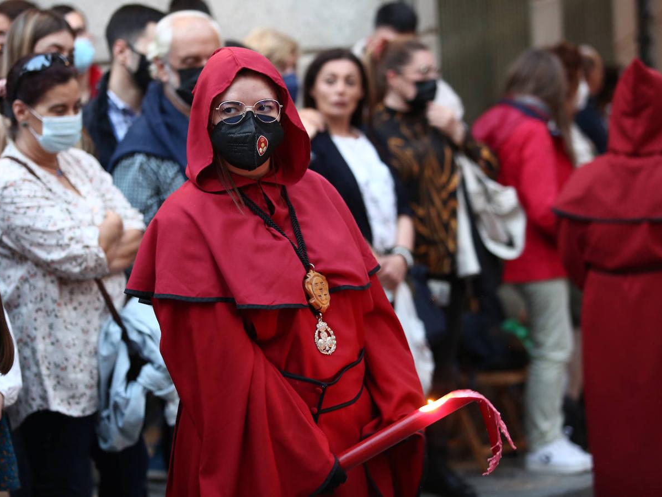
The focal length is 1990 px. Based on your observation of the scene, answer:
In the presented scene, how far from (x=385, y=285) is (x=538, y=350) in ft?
10.0

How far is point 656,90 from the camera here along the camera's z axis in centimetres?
995

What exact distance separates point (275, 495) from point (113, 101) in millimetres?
4951

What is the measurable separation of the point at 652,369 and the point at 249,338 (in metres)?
4.19

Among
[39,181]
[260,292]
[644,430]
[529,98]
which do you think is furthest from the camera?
[529,98]

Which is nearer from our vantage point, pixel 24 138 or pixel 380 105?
pixel 24 138

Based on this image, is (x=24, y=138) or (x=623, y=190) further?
(x=623, y=190)

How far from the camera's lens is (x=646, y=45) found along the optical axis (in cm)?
2055

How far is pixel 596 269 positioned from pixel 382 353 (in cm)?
397

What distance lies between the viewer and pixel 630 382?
996 cm

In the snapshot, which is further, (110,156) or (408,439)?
(110,156)

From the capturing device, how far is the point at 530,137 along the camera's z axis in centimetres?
1257

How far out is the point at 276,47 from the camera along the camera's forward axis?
39.1 ft

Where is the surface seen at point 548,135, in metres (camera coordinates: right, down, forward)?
(1.39, -0.72, 12.75)

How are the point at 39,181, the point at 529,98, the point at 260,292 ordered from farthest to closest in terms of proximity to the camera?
1. the point at 529,98
2. the point at 39,181
3. the point at 260,292

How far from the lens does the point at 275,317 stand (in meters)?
6.07

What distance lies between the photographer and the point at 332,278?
6.26 m

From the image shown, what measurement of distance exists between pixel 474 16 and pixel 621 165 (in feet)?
24.2

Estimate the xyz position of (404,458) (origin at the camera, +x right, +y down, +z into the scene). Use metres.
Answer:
(0.24, 0.70, 6.63)

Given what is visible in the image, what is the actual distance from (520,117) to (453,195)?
1.65 metres

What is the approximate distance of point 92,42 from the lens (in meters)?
12.7

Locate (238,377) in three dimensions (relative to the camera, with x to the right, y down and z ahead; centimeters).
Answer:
(-27, 38, 585)

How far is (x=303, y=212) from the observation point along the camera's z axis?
6.48m
